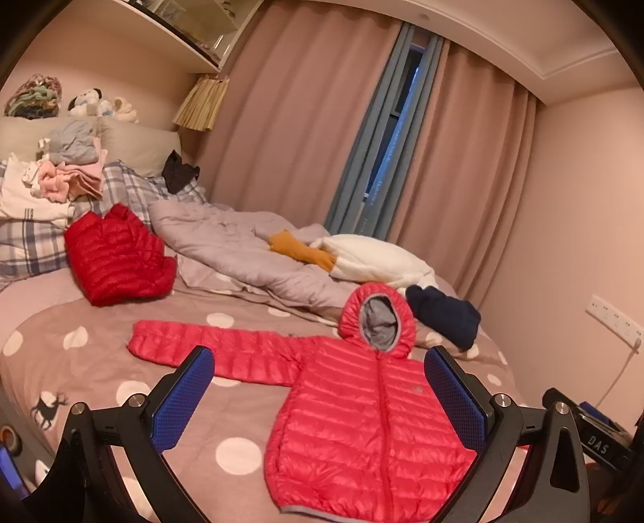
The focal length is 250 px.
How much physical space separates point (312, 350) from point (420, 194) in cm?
121.1

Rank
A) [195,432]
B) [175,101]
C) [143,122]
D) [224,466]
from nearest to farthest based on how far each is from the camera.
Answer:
[224,466], [195,432], [143,122], [175,101]

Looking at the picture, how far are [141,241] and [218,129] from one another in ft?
3.990

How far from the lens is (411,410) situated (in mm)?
434

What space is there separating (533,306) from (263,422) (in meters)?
1.450

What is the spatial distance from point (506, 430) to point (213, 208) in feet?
4.202

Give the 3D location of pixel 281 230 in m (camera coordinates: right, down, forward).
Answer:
(-0.206, -0.235, 1.243)

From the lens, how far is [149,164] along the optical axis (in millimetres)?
953

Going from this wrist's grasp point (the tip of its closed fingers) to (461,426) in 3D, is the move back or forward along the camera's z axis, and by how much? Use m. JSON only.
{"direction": "back", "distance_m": 0.061}

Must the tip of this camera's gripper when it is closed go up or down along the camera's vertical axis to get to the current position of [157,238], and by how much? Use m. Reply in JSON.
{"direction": "up", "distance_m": 0.143}

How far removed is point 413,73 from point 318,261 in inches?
59.04

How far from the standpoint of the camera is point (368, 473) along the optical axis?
27.9 centimetres

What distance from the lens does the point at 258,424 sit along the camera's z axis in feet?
1.115

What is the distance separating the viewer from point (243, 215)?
1.280m

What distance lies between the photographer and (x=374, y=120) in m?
1.258

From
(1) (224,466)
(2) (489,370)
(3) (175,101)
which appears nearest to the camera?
(1) (224,466)

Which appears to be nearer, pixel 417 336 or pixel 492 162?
pixel 417 336

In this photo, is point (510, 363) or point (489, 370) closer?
point (489, 370)

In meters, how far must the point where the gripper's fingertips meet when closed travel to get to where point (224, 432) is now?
0.302

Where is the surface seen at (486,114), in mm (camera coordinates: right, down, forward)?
(1114, -1093, 1126)

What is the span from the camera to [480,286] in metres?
1.486

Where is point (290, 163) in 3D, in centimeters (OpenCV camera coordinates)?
(-19.7, -70.5, 142.6)

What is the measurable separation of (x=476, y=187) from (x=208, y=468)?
1.780 meters

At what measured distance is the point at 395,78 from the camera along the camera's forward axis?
3.776 feet

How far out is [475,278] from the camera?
1502mm

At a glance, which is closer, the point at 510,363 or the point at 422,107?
the point at 510,363

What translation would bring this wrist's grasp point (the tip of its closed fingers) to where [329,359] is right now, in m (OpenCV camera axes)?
(0.019, 0.150, 0.406)
